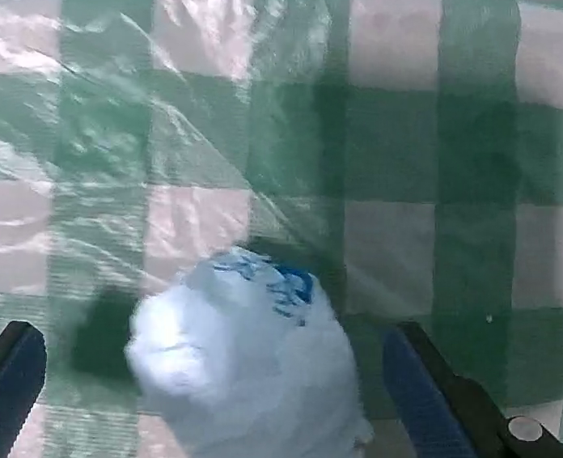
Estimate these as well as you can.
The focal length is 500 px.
* **depth of the surface at [140, 74]:** 13.9 cm
* **dist the surface at [328, 348] to the surface at [304, 127]:** 6.7 cm
* **the surface at [304, 127] depth (from camera):** 14.7 cm
* **depth reading for the surface at [554, 382]:** 15.7 cm
* **measured depth of the surface at [453, 239]:** 15.4 cm
* **the surface at [531, 23] distance to camera:** 14.6 cm
* **camera range to the surface at [192, 400]:** 10.2 cm
